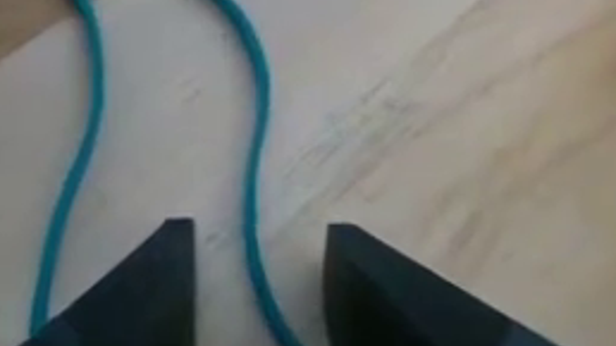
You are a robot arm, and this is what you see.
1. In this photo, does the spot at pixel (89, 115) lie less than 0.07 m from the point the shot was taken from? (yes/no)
No.
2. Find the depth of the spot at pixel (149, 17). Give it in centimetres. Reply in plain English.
In this image, the depth of the spot at pixel (149, 17) is roughly 11.4 cm.
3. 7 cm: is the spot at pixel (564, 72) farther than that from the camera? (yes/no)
Yes.
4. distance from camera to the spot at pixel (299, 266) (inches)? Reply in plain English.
The spot at pixel (299, 266) sits 4.1 in from the camera.
